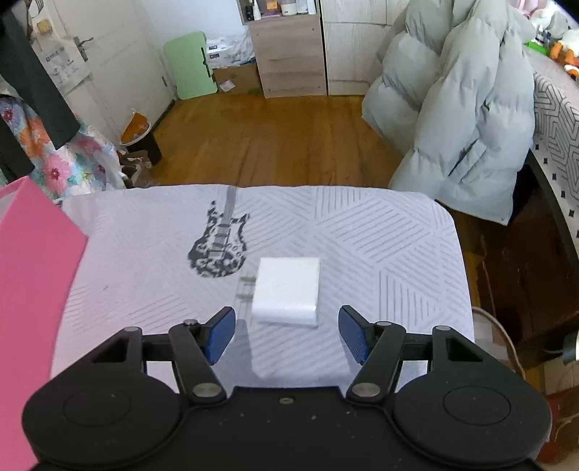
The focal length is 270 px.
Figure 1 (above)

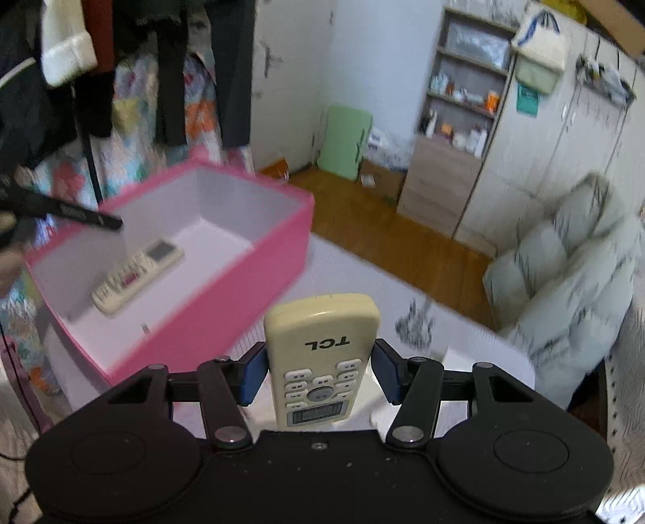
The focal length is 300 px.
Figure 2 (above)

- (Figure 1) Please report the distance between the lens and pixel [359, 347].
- Somewhere near 9.7 cm.
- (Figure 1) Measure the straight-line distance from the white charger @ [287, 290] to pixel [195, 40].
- approx 225.7 cm
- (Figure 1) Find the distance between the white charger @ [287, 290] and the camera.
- 16.3 cm, roughly.
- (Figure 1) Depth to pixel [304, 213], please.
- 21.7 cm from the camera.
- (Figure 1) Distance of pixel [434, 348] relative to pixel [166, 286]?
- They're about 19.2 cm apart.
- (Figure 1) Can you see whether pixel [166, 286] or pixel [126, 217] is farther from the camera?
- Probably pixel [126, 217].
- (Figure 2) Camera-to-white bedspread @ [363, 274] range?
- Roughly 41.7 cm from the viewpoint.
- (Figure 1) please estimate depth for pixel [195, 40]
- That's 152.3 cm.
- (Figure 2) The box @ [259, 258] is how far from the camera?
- That's 27.2 cm.
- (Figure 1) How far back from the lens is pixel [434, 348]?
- I'd say 7.3 cm.
